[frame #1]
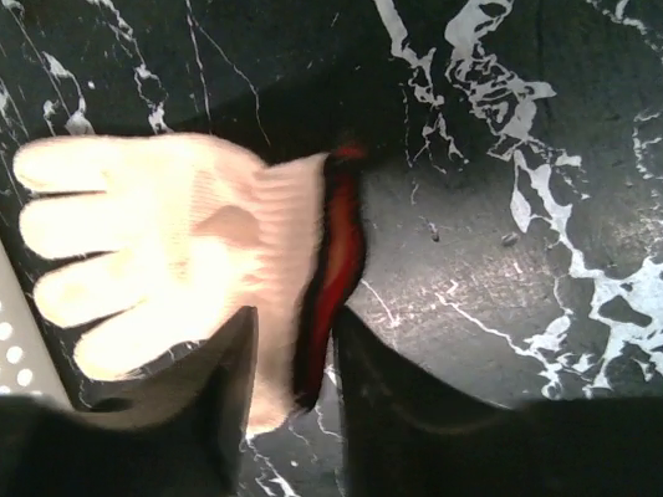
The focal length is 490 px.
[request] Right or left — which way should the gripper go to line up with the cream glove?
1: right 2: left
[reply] 2
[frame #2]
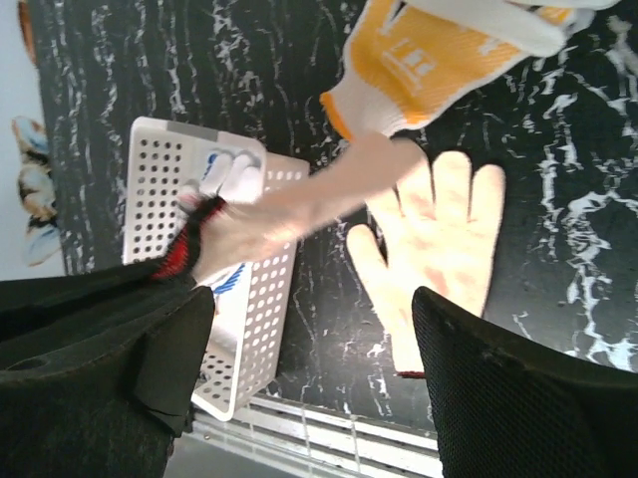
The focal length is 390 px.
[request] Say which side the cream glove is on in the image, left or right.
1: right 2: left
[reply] 1
